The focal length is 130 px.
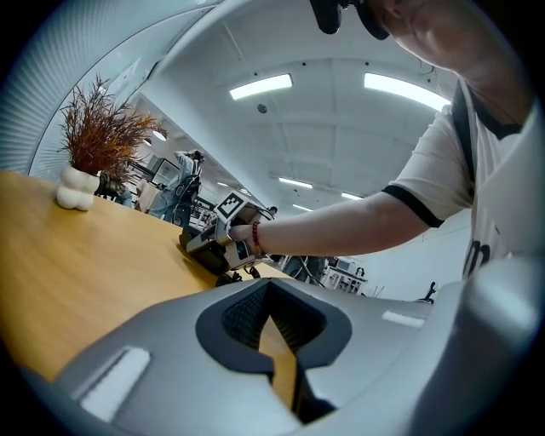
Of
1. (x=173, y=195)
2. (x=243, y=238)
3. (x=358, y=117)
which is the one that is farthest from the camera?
(x=358, y=117)

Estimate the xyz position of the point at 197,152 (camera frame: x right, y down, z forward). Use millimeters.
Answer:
(-1062, -942, 1606)

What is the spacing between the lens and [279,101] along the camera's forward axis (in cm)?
239.9

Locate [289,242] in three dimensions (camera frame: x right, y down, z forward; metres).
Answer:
(0.033, 0.047, 0.230)

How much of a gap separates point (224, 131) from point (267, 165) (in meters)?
2.580

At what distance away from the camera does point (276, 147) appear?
4.065 metres

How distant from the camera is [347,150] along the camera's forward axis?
9.558 ft

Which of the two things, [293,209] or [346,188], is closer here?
[346,188]

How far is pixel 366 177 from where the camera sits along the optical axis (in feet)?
11.251

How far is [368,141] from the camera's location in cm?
234.9

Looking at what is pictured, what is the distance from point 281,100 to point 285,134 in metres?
1.073

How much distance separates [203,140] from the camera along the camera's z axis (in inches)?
104.59

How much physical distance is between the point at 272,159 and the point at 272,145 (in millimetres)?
826

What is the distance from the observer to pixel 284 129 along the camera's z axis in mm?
3180

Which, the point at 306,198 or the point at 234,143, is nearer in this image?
the point at 234,143

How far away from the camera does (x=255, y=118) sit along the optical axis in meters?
3.139

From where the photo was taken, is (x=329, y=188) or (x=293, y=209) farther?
(x=293, y=209)

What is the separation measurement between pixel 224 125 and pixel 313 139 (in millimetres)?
2479

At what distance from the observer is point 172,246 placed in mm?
293

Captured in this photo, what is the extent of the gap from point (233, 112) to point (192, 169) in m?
2.680

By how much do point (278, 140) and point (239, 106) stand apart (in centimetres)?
153.5

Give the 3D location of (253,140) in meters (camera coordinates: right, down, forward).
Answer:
(-0.625, -2.675, 4.123)

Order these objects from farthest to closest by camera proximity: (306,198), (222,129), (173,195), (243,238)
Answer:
(306,198), (222,129), (173,195), (243,238)
